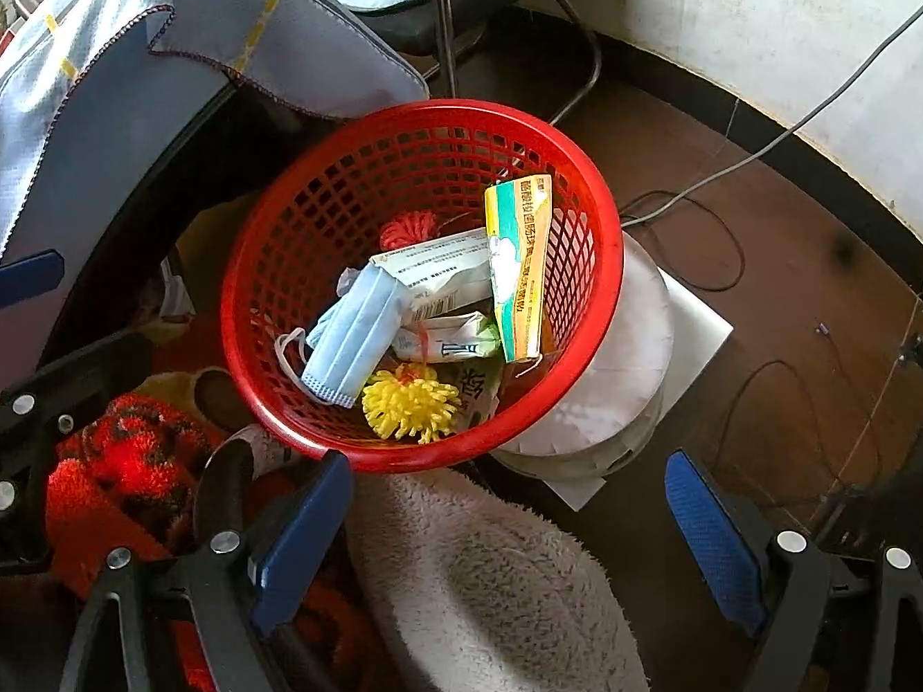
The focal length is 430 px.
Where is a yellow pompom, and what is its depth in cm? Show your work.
Pixel: (403, 403)
Edge pixels: (363, 396), (456, 408)
Size in pixels = √((456 − 363)² + (408 − 396)²) = 94 px
True size ≈ 5.0 cm
Distance = focal length × true size ÷ size in pixels = 430 × 5.0 ÷ 94 = 22.9 cm
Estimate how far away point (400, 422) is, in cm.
21.5
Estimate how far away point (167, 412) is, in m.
0.187
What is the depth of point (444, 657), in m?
0.125
